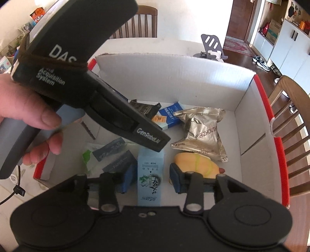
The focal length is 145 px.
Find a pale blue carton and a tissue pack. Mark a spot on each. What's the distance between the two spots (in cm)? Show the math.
Pale blue carton: pixel (150, 174), depth ≈ 15.7 cm
Tissue pack: pixel (108, 155), depth ≈ 17.2 cm
Gap across the image ≈ 5.5 cm
Depth gap = 17.2 − 15.7 = 1.5 cm
Straight-line distance = √(gap across the image² + depth gap²) = √(5.5² + 1.5²) = 5.7 cm
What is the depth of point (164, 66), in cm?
20.0
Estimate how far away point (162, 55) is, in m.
0.185
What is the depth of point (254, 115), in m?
0.178
